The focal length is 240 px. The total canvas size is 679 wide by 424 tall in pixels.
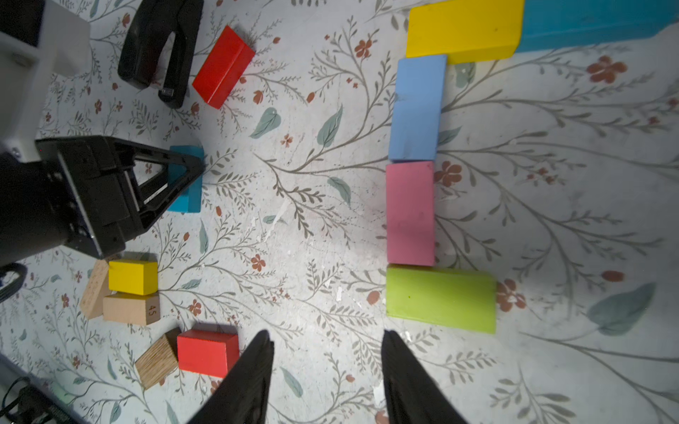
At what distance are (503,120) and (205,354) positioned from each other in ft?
0.925

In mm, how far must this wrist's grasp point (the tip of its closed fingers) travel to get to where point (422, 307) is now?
77

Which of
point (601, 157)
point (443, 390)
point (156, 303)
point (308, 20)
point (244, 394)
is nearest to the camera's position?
point (244, 394)

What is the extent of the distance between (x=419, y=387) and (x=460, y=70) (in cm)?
16.9

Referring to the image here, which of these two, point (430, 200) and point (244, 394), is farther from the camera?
point (430, 200)

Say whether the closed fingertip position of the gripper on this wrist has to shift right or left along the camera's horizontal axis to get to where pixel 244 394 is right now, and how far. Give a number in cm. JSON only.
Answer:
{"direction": "left", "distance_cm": 2.4}

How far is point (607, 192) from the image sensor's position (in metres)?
0.127

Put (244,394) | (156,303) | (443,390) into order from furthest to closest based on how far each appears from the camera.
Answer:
(156,303), (443,390), (244,394)

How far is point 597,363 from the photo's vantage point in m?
0.127

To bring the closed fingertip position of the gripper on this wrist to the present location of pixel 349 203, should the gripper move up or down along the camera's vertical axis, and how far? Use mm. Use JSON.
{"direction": "up", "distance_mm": 54}

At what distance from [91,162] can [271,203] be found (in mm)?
112

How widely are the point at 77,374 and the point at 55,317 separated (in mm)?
85

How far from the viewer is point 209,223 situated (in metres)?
0.230

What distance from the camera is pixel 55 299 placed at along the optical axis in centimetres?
33.3

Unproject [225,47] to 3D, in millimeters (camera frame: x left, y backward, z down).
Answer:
(90, -207, -131)

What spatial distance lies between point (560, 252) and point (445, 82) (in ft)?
0.383

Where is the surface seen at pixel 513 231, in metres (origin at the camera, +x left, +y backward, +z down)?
(-0.111, -0.142, 0.013)

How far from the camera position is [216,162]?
228 mm

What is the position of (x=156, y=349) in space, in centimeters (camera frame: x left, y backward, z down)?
(16.9, -23.3, 13.0)

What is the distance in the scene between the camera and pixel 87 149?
0.133m

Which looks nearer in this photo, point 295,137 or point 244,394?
point 244,394

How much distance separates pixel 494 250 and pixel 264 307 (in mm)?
177

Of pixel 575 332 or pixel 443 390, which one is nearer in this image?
pixel 575 332

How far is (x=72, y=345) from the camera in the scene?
0.315 metres

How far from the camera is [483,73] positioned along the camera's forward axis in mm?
149

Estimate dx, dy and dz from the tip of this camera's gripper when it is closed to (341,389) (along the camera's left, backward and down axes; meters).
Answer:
(-0.009, -0.084, 0.077)

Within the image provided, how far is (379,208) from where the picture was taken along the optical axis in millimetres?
172
